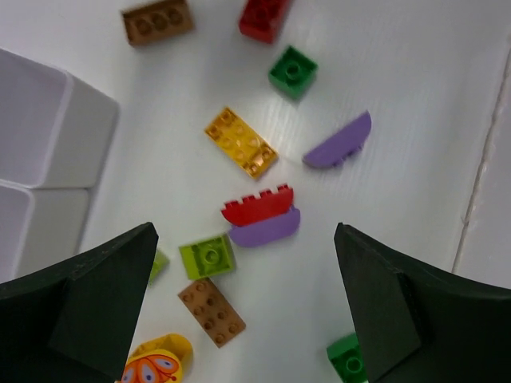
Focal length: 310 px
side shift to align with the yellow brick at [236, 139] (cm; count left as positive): 1
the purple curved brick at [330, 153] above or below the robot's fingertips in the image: above
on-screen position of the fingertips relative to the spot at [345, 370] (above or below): above
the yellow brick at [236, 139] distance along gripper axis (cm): 13
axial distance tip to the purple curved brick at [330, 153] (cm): 11
